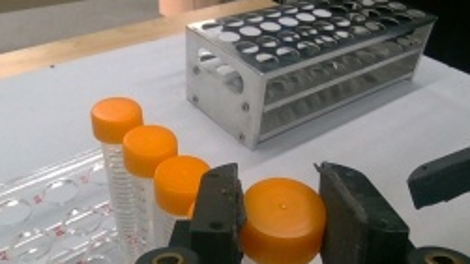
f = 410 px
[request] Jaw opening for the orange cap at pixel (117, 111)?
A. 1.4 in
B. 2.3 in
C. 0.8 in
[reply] C
